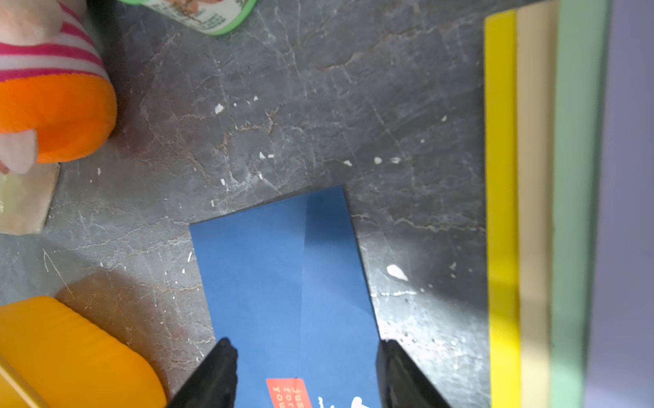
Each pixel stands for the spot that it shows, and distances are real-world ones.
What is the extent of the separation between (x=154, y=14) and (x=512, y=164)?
20.2 cm

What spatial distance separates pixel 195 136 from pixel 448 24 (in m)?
0.138

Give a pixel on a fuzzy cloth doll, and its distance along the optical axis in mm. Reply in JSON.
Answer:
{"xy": [36, 114], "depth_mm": 126}

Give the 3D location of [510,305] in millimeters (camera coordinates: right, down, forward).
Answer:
(68, 36, 104)

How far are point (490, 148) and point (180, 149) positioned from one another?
16.5 cm

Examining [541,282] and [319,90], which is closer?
[541,282]

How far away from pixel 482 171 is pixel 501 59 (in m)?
0.036

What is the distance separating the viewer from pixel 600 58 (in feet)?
0.275

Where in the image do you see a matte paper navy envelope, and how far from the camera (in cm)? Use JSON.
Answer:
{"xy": [274, 274], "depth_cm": 14.7}

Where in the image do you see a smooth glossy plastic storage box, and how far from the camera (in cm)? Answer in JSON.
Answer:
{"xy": [47, 355], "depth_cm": 19.0}

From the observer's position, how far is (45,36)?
0.121m

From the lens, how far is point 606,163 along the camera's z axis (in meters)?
0.087

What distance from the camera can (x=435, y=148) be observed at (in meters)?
0.107

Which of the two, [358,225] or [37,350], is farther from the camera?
[37,350]

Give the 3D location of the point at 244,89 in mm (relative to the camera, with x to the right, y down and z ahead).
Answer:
(-44, -57, 137)

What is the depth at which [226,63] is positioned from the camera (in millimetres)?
138

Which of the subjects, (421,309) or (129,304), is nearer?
(421,309)

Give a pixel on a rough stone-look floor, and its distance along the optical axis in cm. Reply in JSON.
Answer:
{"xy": [315, 97], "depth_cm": 12.2}

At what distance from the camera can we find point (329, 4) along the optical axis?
4.46 inches

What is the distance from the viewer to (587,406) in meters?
0.099

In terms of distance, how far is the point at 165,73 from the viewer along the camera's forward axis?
157 mm
